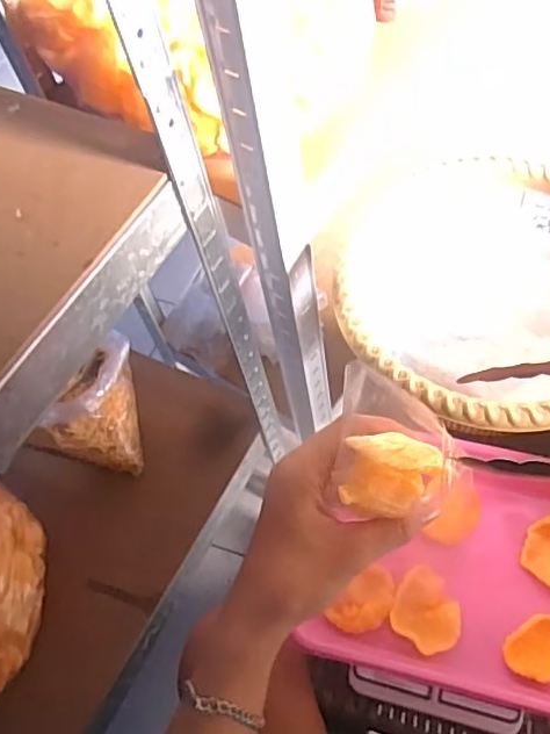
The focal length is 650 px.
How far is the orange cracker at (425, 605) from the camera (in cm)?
47.1
